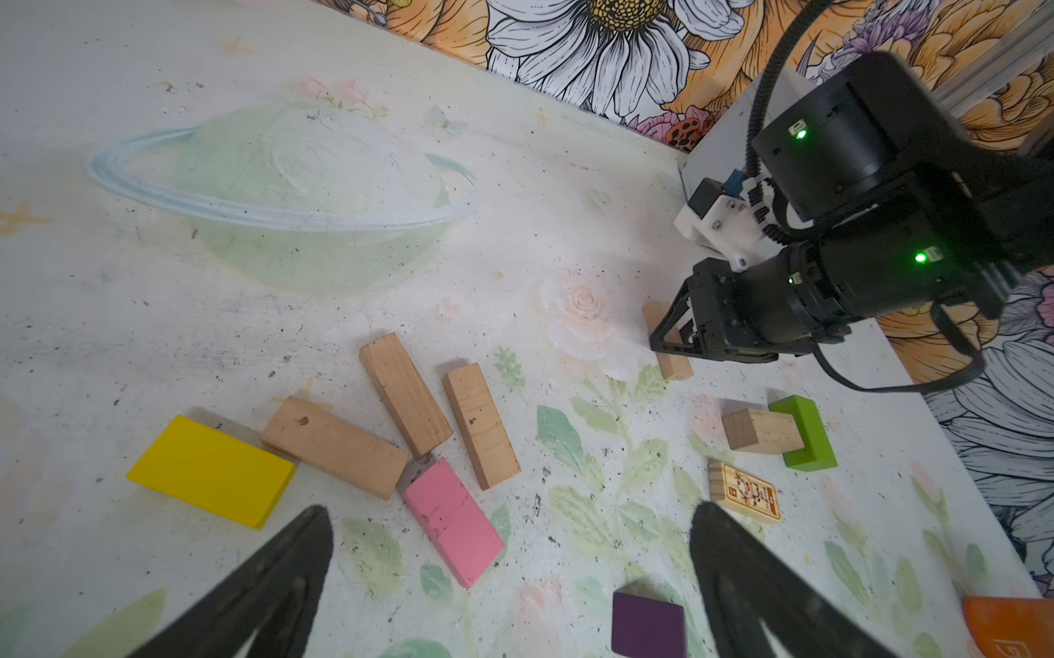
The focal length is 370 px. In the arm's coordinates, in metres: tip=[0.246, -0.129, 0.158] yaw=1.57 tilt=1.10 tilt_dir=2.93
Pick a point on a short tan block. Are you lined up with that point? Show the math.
Short tan block: at (762, 429)
Spot straight below the gripper: (406, 561)
Offset right in the image ≈ 0.287 m
Offset up in the image ≈ 0.093 m
Image right, in the arm's axes = (cos(yaw), sin(yaw)) = (cos(1.57), sin(1.57)) = (0.001, 1.000)
Image up, in the arm's axes = (-sin(yaw), cos(yaw)) = (-1.000, 0.001)
Move = offset right × image right + offset up × image up = 0.287 × (0.001, 1.000) + 0.093 × (-1.000, 0.001) = (-0.093, 0.287) m
New position = tip + move = (0.246, -0.129) + (-0.093, 0.287) = (0.153, 0.158) m
Length of the move = √((-0.093)² + 0.287²) = 0.302 m
Lined up (within 0.02 m)? 0.302 ≥ 0.02, so no
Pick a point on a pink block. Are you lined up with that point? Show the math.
Pink block: at (453, 521)
Spot straight below the gripper: (406, 561)
Offset right in the image ≈ 0.021 m
Offset up in the image ≈ 0.018 m
Image right, in the arm's axes = (cos(yaw), sin(yaw)) = (cos(1.57), sin(1.57)) = (0.001, 1.000)
Image up, in the arm's axes = (-sin(yaw), cos(yaw)) = (-1.000, 0.001)
Move = offset right × image right + offset up × image up = 0.021 × (0.001, 1.000) + 0.018 × (-1.000, 0.001) = (-0.018, 0.021) m
New position = tip + move = (0.246, -0.129) + (-0.018, 0.021) = (0.228, -0.108) m
Length of the move = √((-0.018)² + 0.021²) = 0.028 m
Lined up (within 0.02 m)? 0.028 ≥ 0.02, so no
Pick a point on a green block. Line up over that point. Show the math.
Green block: at (807, 434)
Spot straight below the gripper: (406, 561)
Offset right in the image ≈ 0.350 m
Offset up in the image ≈ 0.097 m
Image right, in the arm's axes = (cos(yaw), sin(yaw)) = (cos(1.57), sin(1.57)) = (0.001, 1.000)
Image up, in the arm's axes = (-sin(yaw), cos(yaw)) = (-1.000, 0.001)
Move = offset right × image right + offset up × image up = 0.350 × (0.001, 1.000) + 0.097 × (-1.000, 0.001) = (-0.097, 0.350) m
New position = tip + move = (0.246, -0.129) + (-0.097, 0.350) = (0.149, 0.221) m
Length of the move = √((-0.097)² + 0.350²) = 0.363 m
Lined up before the move (within 0.02 m)? 0.363 ≥ 0.02, so no
